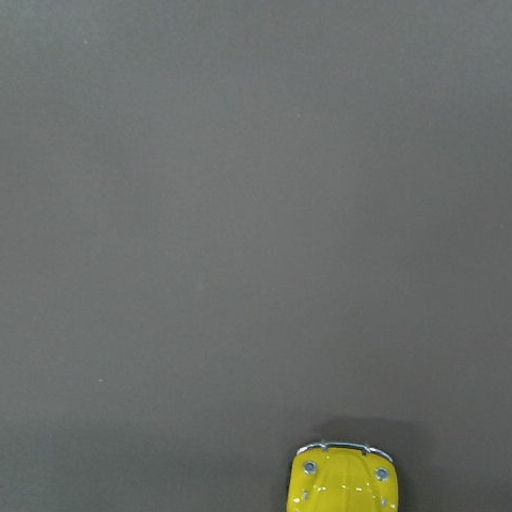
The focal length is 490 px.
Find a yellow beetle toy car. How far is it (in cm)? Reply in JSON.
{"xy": [341, 477], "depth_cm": 21.3}
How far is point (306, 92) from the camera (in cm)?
21.9
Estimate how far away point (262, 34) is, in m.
0.216
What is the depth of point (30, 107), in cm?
21.8
